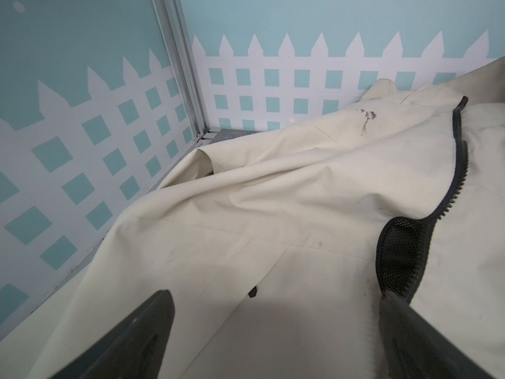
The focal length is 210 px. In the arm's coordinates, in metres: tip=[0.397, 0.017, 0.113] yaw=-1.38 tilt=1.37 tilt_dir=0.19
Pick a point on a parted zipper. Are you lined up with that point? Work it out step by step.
Parted zipper: pixel (459, 171)
Spot straight below the gripper: (278, 362)
Gap right in the image ≈ 0.138 m
Gap up in the image ≈ 0.084 m
Image right, in the arm's axes = (cos(yaw), sin(yaw)) = (cos(-1.38), sin(-1.38)) = (0.190, -0.982)
Image up, in the arm's axes = (-sin(yaw), cos(yaw)) = (0.982, 0.190)
Move = gap right · image right + gap up · image up = 0.138 · (0.190, -0.982) + 0.084 · (0.982, 0.190) = (0.109, -0.120) m
Goal = tip + move = (0.397, 0.017) + (0.109, -0.120) = (0.506, -0.103) m
Distance to move = √(0.109² + (-0.120)²) = 0.162 m
Lined up (within 0.02 m)? 0.162 ≥ 0.02, so no
